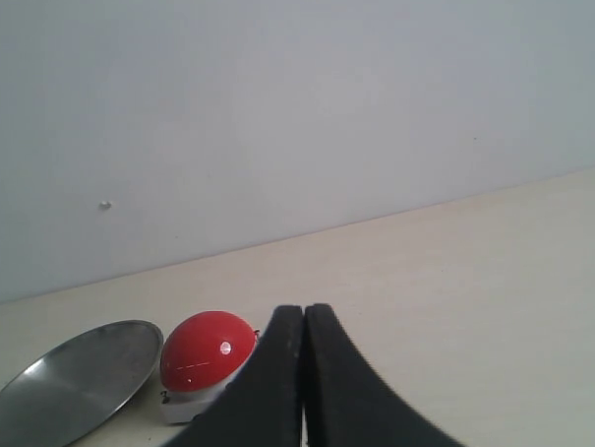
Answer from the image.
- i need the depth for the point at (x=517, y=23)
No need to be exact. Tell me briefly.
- Roughly 55 cm.
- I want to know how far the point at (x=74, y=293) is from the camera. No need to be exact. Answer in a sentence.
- I'd estimate 80 cm.
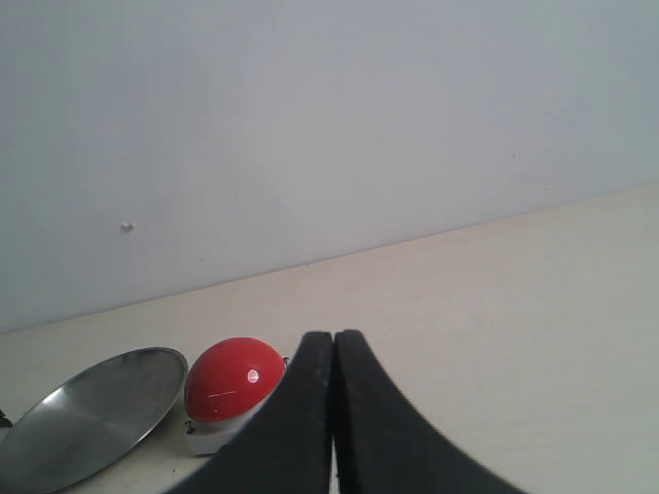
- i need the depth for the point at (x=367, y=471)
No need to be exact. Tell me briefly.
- Roughly 6 cm.
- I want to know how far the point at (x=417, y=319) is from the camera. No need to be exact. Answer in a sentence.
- I'd estimate 52 cm.
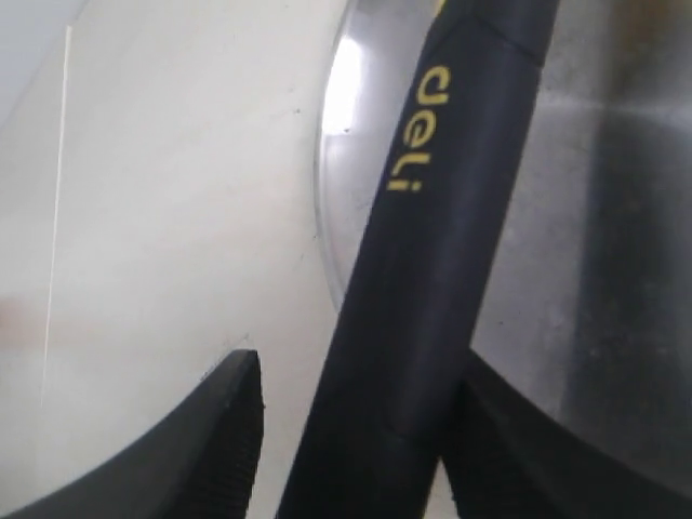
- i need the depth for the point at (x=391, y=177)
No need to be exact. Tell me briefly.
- Roughly 11 cm.
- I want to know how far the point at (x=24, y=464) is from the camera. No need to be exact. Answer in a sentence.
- I'd estimate 57 cm.
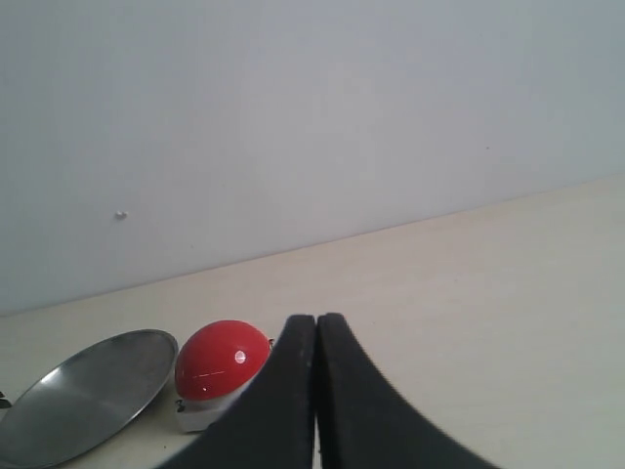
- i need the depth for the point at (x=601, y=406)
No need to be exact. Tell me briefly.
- Roughly 34 cm.
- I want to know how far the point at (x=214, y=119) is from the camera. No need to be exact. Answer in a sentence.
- I'd estimate 66 cm.
